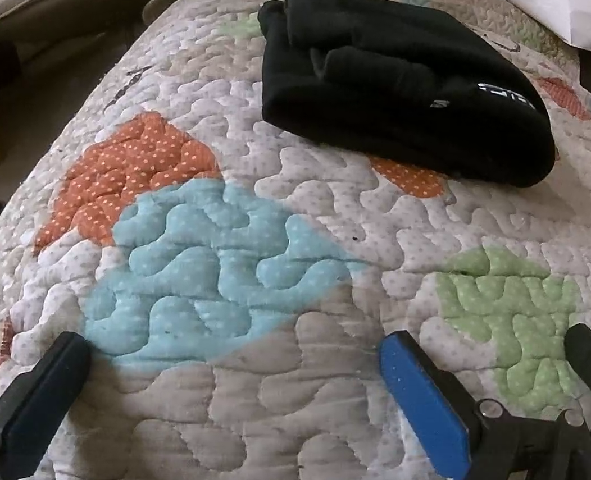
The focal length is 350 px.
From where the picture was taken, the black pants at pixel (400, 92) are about 5.8 inches away.
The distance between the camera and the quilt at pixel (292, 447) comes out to 3.4 inches.
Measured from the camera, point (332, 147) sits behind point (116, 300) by 2.6 inches.
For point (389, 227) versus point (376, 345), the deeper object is point (389, 227).
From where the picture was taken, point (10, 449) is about 1.8 inches away.
